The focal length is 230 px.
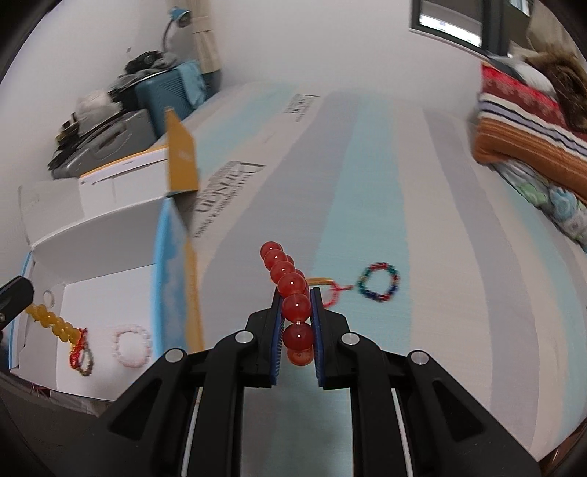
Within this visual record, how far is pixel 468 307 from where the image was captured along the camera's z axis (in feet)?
0.882

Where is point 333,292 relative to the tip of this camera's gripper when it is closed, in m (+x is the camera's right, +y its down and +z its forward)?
(0.044, 0.035, 0.167)

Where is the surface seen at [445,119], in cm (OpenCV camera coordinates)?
(67.6, -55.5, 77.7)

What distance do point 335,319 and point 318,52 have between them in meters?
1.170

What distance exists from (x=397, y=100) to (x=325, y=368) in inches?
45.56

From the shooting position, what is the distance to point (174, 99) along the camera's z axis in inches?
30.33

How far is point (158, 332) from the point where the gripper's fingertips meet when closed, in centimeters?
12.1

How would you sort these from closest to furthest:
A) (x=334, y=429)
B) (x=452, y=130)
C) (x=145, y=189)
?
(x=334, y=429)
(x=145, y=189)
(x=452, y=130)

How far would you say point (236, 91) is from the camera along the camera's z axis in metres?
0.913

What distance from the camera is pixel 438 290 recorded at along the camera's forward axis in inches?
11.56

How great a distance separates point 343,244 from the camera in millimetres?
356

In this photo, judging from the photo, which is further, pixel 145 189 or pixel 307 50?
pixel 307 50

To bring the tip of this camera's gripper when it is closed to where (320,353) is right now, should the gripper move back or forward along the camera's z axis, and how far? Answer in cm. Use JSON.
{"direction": "back", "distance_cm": 5.4}

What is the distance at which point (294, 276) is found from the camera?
0.372ft

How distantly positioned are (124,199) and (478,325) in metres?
0.745

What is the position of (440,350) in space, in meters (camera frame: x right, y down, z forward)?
(0.188, 0.149, 0.232)

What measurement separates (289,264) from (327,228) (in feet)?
0.861

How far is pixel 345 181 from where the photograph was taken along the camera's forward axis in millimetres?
478

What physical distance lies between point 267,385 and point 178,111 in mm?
1138

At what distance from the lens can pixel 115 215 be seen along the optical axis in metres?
0.232

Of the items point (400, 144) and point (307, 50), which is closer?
point (400, 144)

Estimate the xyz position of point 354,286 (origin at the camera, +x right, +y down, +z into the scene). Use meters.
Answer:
(0.076, 0.066, 0.304)

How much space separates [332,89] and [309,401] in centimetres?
115.0

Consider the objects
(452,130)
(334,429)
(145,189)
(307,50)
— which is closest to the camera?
(334,429)

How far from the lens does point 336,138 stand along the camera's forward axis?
63.1cm

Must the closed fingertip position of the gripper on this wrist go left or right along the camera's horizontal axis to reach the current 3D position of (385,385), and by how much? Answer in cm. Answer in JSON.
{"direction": "right", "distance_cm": 2.4}

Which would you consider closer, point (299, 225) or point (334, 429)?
point (334, 429)
